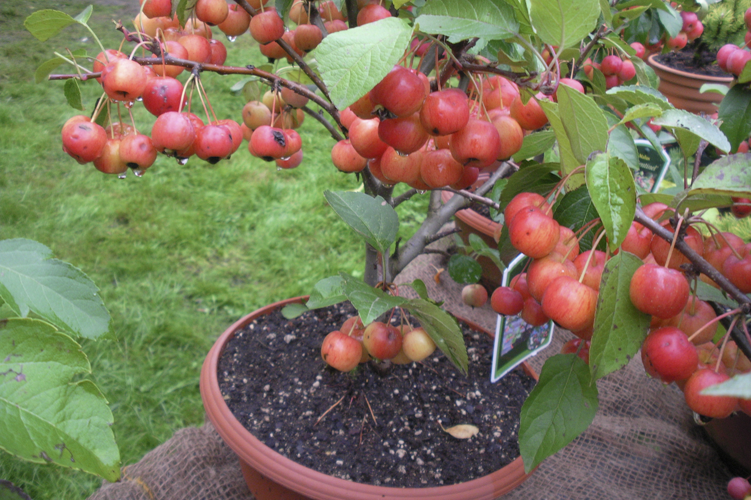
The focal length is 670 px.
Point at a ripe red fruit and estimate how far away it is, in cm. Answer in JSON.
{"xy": [399, 92], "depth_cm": 38.6}
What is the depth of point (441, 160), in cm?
44.4
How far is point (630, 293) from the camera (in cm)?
37.8
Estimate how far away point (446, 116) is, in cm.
39.9
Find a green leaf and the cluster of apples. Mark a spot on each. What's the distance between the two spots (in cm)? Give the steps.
Green leaf: pixel (617, 317), depth ~ 38.0 cm
Cluster of apples: pixel (435, 130), depth ~ 40.9 cm
Offset in the image plane ~ 15.1 cm
Depth offset = 40.9 - 38.0 = 2.9 cm
Straight-line distance = sqrt(offset in the image plane**2 + depth offset**2) = sqrt(15.1**2 + 2.9**2) = 15.4 cm
